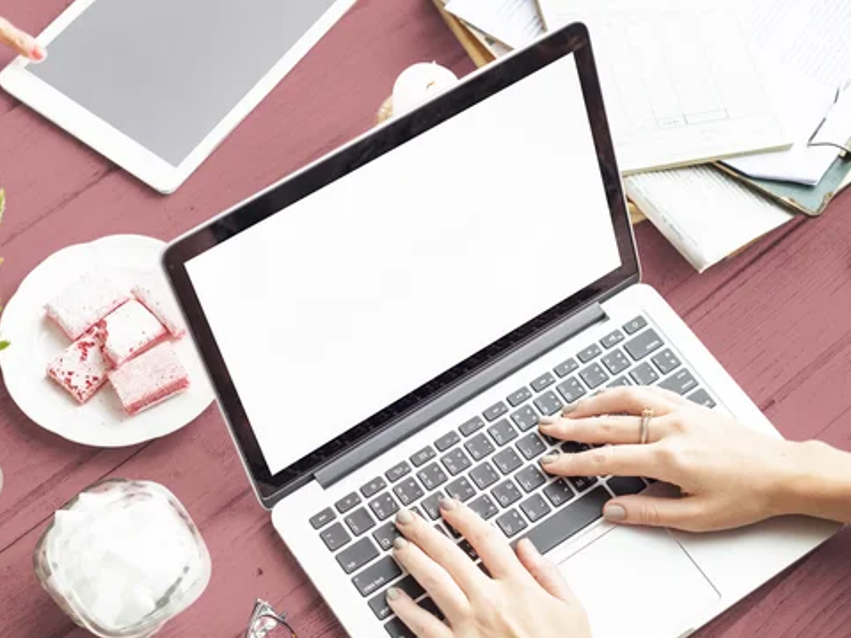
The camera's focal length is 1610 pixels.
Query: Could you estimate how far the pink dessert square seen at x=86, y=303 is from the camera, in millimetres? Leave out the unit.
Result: 1146
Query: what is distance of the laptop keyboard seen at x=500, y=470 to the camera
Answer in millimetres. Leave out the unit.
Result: 1122
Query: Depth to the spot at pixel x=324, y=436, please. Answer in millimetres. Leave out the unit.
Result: 1099
